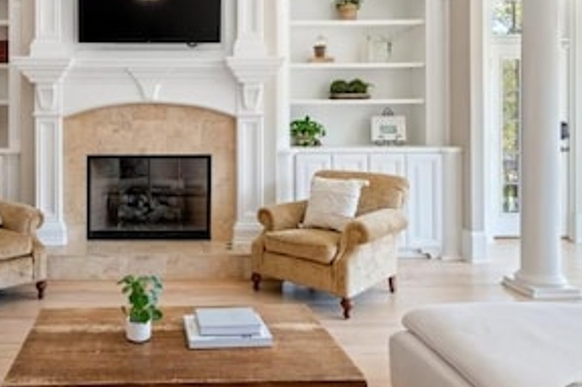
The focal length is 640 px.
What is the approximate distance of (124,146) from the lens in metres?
5.00

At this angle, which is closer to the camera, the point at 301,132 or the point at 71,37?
the point at 71,37

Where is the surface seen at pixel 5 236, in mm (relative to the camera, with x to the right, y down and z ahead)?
(-1852, 283, 3933)

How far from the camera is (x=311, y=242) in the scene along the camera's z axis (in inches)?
164

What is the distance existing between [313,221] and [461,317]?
2.13m

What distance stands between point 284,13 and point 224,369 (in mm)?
3941

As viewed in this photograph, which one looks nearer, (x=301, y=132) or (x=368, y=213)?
(x=368, y=213)

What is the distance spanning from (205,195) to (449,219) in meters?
2.03

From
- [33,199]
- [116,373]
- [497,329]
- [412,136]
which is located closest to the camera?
[116,373]

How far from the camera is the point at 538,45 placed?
15.0ft

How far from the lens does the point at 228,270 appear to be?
476cm

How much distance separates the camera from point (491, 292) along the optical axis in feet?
15.7

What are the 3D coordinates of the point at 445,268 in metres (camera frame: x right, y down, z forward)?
(1.15, 0.57, 5.39)

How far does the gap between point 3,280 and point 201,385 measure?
7.70 feet

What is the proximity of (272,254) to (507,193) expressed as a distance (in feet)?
11.4

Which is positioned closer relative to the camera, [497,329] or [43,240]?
[497,329]

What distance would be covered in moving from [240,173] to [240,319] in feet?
9.05

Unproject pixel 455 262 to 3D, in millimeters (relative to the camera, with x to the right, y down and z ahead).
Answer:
(1276, 540, 5608)

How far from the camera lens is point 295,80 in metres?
5.99

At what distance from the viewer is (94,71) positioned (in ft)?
15.9

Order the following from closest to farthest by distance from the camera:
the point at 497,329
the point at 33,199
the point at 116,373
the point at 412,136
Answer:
the point at 116,373 → the point at 497,329 → the point at 33,199 → the point at 412,136

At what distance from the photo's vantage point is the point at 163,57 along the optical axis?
493 centimetres

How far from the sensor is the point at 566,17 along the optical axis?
6878 mm
